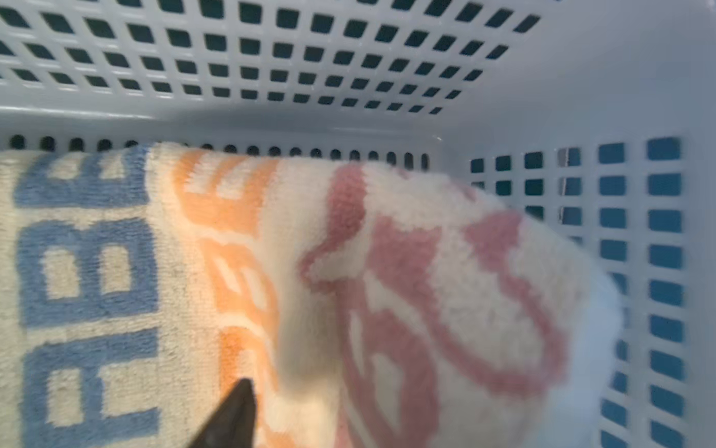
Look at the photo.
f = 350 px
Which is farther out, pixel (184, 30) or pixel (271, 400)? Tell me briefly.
Pixel (271, 400) is further away.

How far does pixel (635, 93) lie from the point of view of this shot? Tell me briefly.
Somewhere near 108 mm.

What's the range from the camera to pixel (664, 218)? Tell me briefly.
Somewhere near 109 mm.

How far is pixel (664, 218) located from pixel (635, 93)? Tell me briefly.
~37 mm

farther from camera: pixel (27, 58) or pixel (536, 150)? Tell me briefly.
I'd go with pixel (536, 150).

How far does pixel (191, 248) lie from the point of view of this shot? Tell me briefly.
The camera is 121 mm from pixel (191, 248).

